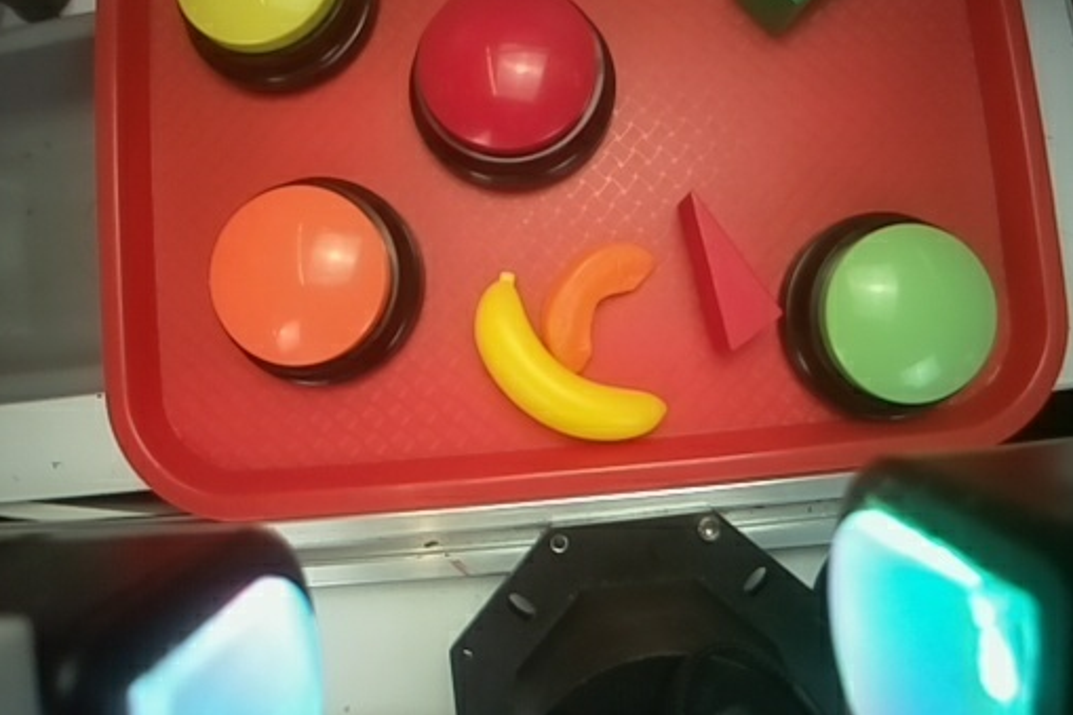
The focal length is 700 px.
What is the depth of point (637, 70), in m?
0.302
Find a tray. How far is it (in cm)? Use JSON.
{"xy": [892, 104], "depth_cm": 30.4}
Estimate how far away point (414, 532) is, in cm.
28.7
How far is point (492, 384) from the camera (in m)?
0.292
